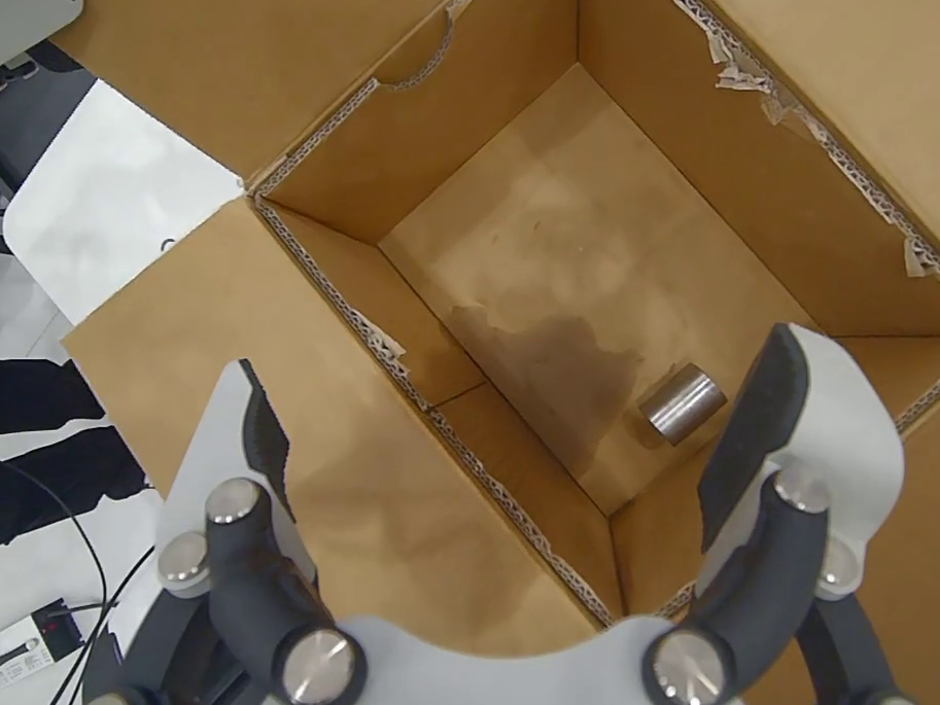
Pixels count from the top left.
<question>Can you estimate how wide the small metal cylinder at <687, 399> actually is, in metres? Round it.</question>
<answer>Approximately 0.05m</answer>
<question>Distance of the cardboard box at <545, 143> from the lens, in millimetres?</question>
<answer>Approximately 400mm</answer>
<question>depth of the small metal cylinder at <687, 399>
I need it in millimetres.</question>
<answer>Approximately 351mm</answer>
